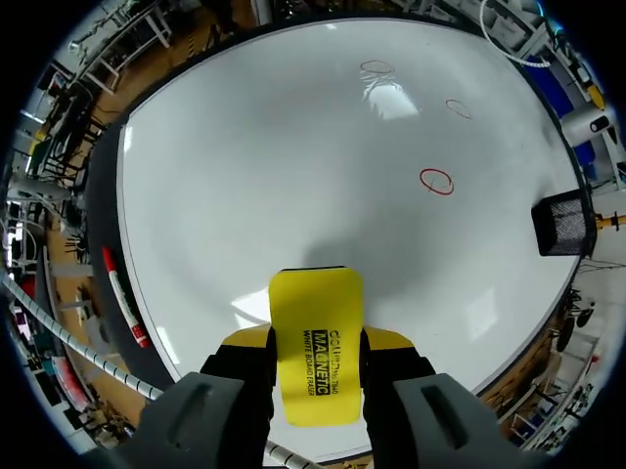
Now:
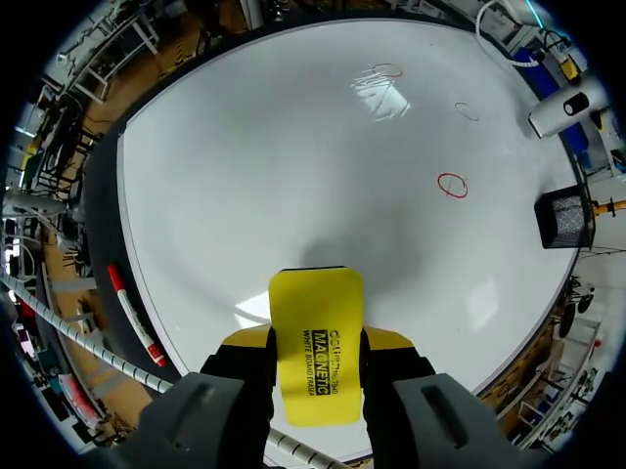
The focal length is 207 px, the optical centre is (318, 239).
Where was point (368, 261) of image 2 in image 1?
[338, 254]
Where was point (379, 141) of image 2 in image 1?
[359, 135]
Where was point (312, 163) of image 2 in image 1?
[289, 156]
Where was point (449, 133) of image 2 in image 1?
[437, 129]
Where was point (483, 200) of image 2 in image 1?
[472, 199]
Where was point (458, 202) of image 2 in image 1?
[442, 199]
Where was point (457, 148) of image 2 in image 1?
[445, 144]
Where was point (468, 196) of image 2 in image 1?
[454, 194]
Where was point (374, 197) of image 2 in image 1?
[348, 190]
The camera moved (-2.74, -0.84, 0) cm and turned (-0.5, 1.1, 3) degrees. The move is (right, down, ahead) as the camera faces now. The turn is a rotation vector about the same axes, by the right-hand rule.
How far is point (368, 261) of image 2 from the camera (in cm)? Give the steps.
Match in image 1: (338, 254)
Lens distortion: small
Corrected for the turn = (338, 254) rotated by (0.5, -1.1, -3) degrees = (335, 251)
Shift in x = 335 - 368 = -33 px
Pixels from centre = 335 - 318 = 17 px
Depth = (focal length * move right - pixels from centre * move ahead) / shift = (207 * (-2.74) - 17 * 0) / (-33) = (-567.18 - 0) / (-33) = -567.18 / (-33) = 17.2 cm
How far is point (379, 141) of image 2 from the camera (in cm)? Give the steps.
Match in image 1: (359, 135)
Lens distortion: too large to triangulate
Depth by eye ~ 17.3 cm
